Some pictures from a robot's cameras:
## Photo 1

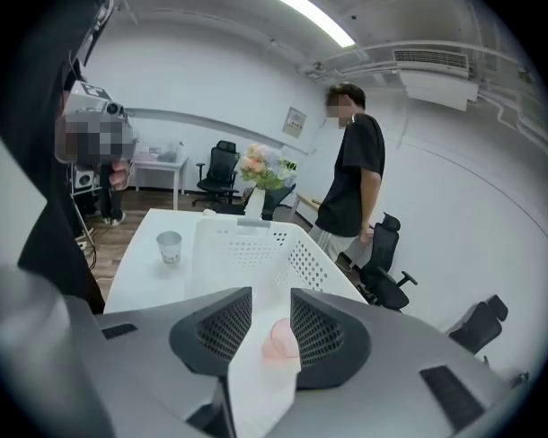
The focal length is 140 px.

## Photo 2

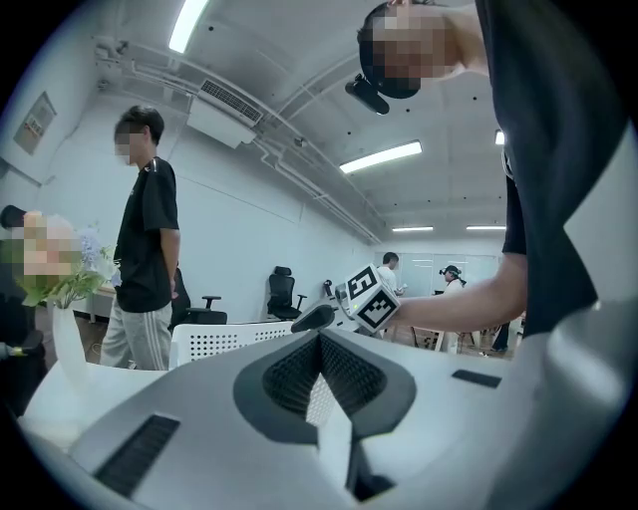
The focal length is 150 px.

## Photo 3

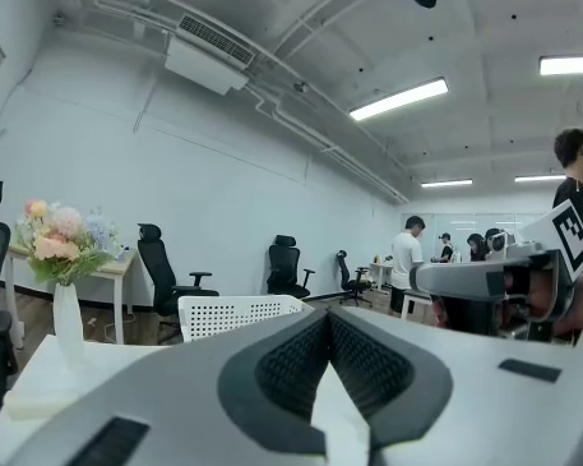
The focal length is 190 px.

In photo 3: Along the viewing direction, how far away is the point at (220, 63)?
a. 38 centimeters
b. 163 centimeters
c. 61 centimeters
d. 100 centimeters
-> b
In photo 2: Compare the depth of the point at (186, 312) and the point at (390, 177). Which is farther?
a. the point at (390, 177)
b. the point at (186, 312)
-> a
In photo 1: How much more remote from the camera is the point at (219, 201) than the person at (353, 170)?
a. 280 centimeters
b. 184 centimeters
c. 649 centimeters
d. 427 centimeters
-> b
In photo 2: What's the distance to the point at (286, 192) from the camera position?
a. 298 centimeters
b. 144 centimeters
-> a
